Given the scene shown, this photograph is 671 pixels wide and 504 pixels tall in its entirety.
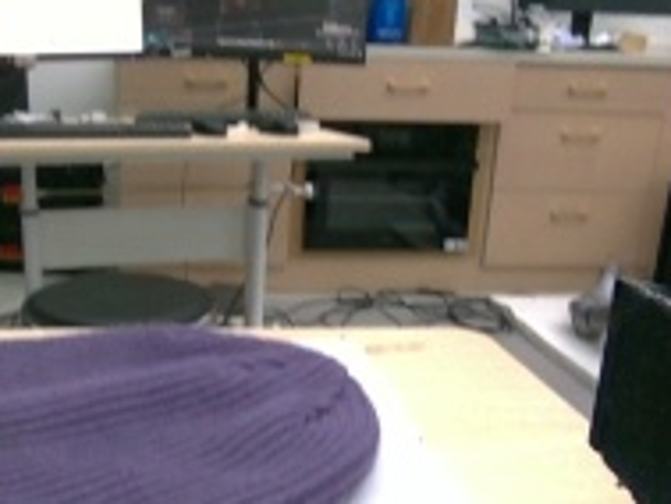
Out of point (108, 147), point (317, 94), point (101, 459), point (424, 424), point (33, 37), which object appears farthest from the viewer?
point (317, 94)

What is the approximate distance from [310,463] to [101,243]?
1752 mm

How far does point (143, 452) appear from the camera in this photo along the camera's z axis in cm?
28.8

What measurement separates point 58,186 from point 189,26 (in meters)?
1.015

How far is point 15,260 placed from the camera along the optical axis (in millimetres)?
2780

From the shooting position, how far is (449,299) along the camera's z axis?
9.406 ft

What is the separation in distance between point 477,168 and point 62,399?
104.09 inches

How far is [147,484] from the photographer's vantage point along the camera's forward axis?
26.9cm

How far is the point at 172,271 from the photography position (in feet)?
8.721

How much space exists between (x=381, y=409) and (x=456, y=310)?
2.403m

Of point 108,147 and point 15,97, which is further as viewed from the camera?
point 15,97

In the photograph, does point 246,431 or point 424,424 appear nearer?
point 246,431

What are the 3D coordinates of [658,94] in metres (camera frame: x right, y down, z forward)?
(1.109, -0.547, 2.936)

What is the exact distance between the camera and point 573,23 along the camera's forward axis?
322.8 cm

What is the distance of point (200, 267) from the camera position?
2.702m

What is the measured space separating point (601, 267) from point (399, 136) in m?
0.921

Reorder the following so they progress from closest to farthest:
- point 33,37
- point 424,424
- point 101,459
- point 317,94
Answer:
point 101,459 → point 424,424 → point 33,37 → point 317,94

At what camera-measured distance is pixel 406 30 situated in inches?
107.46

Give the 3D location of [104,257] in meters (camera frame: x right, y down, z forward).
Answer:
(-0.602, 0.013, 1.950)

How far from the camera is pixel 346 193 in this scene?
2794 mm

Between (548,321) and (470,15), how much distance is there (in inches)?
45.75

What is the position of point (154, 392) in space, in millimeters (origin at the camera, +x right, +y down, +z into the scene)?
(-78, 61, 324)

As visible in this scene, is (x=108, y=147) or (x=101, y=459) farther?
(x=108, y=147)
